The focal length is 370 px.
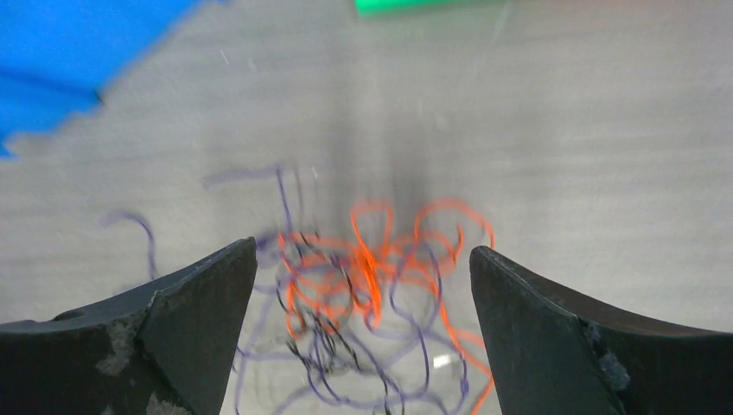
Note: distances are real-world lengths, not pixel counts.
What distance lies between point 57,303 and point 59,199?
3.42 inches

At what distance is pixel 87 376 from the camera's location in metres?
0.061

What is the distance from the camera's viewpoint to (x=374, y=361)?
275 mm

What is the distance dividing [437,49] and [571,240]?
15.9 cm

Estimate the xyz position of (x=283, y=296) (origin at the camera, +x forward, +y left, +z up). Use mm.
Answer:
(280, 64, -65)

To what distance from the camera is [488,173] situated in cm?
25.6

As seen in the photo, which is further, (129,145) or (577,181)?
(129,145)

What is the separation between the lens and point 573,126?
24.7cm

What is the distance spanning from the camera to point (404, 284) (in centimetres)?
26.8

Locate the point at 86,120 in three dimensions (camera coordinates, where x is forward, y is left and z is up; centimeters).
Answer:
(29.1, 22.2, 7.0)

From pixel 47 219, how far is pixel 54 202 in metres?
0.016

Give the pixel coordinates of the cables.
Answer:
[363,277]

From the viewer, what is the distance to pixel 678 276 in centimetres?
24.5

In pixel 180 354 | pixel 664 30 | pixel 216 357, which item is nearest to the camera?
pixel 180 354

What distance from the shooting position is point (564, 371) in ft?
0.257

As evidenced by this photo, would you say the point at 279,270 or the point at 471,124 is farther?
the point at 279,270

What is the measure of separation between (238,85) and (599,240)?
0.907 ft

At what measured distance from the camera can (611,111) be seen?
24.3 cm
